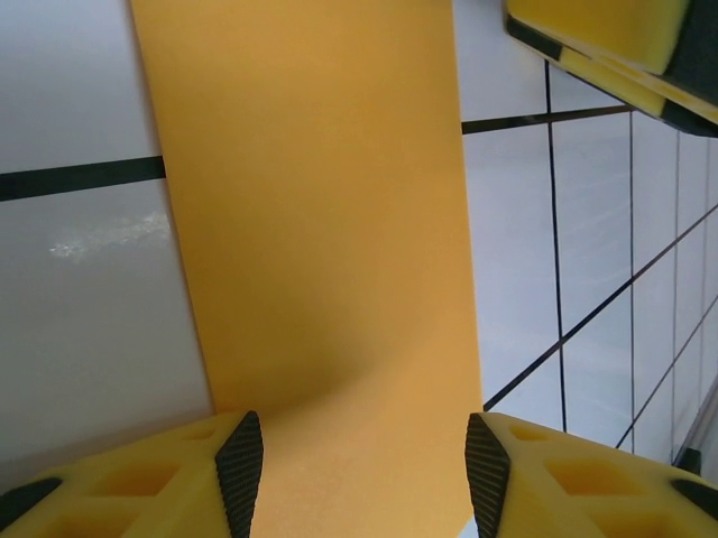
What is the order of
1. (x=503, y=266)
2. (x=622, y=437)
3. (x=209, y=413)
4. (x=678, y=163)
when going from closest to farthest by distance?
1. (x=209, y=413)
2. (x=503, y=266)
3. (x=622, y=437)
4. (x=678, y=163)

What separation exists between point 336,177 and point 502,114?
0.266ft

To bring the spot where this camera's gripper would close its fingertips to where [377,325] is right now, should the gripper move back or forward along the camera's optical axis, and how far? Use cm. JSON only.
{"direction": "forward", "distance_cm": 2.8}

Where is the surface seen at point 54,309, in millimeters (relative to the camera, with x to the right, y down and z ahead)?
(-50, 6, 72)

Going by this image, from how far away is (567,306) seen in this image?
0.21m

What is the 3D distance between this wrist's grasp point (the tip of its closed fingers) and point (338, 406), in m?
0.02

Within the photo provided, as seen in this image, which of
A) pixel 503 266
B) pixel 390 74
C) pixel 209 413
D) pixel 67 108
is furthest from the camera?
pixel 503 266

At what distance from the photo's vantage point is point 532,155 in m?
0.17

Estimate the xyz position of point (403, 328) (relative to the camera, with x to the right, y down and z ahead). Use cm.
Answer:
(1.4, 1.7, 13.0)

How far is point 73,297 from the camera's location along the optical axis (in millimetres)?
74

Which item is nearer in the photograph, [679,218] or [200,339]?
[200,339]

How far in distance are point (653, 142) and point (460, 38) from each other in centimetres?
20.6

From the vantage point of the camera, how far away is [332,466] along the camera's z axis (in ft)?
0.38

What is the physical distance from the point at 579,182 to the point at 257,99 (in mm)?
167

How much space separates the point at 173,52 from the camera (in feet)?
0.27

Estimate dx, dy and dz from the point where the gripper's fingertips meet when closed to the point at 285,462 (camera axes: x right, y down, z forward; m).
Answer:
(-0.018, 0.011, 0.011)

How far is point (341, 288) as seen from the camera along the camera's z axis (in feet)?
0.37

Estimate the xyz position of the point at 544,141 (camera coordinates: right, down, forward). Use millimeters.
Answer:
(76, -53, 179)

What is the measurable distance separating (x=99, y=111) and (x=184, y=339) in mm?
43

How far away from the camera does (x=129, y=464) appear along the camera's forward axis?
0.226 feet

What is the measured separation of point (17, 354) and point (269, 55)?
0.239ft

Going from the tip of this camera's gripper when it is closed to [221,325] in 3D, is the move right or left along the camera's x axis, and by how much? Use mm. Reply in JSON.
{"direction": "left", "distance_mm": 29}

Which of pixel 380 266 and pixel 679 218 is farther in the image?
pixel 679 218

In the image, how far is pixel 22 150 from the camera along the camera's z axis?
0.222 feet

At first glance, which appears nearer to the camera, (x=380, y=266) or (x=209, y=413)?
(x=209, y=413)

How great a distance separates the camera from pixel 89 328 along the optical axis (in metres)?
0.08

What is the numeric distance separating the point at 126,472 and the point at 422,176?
0.333 feet
